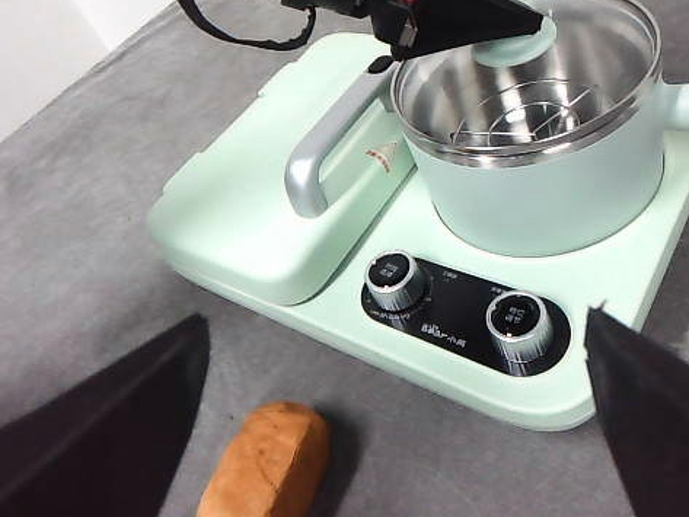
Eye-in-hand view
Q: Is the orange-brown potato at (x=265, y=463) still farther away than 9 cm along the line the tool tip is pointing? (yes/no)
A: yes
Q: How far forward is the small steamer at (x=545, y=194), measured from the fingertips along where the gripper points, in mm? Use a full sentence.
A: The along-axis distance from the fingertips to the small steamer at (x=545, y=194) works out to 224 mm.
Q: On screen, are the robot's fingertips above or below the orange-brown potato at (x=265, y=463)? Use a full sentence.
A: In the picture, the robot's fingertips are above the orange-brown potato at (x=265, y=463).
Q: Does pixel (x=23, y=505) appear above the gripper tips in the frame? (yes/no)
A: No.
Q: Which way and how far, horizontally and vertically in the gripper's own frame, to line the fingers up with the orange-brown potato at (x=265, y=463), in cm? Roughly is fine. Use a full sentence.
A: The alignment correction needed for the orange-brown potato at (x=265, y=463) in the tool frame is 7 cm left and 21 cm down.
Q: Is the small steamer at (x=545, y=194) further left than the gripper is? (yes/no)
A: no
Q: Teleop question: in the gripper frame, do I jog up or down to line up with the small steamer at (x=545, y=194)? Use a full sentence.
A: For pointing at the small steamer at (x=545, y=194), the required vertical shift in the end effector's frame is down.
